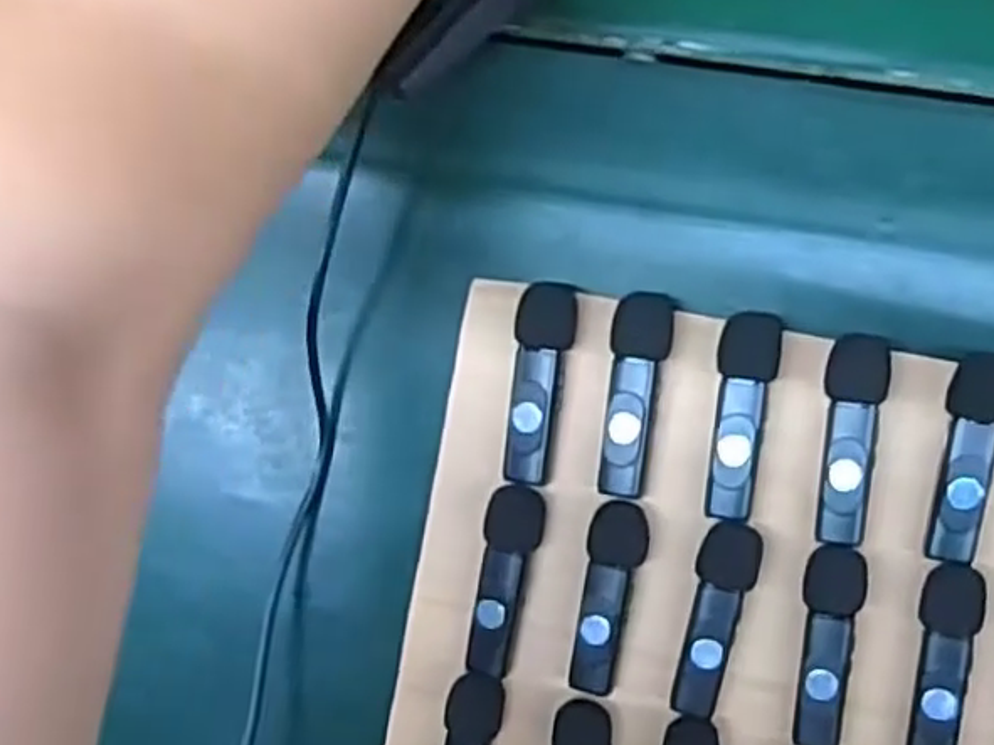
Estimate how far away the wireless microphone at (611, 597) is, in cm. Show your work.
Edge pixels: (623, 500), (595, 694)
Actual size across the line of sight ~ 6.5 cm
Size in pixels = sqrt((623 - 595)**2 + (694 - 500)**2) = 196 px
Focal length ~ 1040 px
Depth = focal length * actual size / size in pixels = 1040 * 6.5 / 196 = 34.5 cm
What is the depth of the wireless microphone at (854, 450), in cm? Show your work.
Edge pixels: (864, 336), (829, 544)
Actual size across the line of sight ~ 6.7 cm
Size in pixels = sqrt((864 - 829)**2 + (544 - 336)**2) = 211 px
Depth = focal length * actual size / size in pixels = 1040 * 6.7 / 211 = 33.0 cm
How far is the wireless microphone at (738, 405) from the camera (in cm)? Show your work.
Edge pixels: (754, 312), (730, 521)
Actual size across the line of sight ~ 6.7 cm
Size in pixels = sqrt((754 - 730)**2 + (521 - 312)**2) = 210 px
Depth = focal length * actual size / size in pixels = 1040 * 6.7 / 210 = 33.2 cm
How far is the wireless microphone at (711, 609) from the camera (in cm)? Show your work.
Edge pixels: (737, 523), (693, 717)
Actual size across the line of sight ~ 6.5 cm
Size in pixels = sqrt((737 - 693)**2 + (717 - 523)**2) = 199 px
Depth = focal length * actual size / size in pixels = 1040 * 6.5 / 199 = 34.0 cm
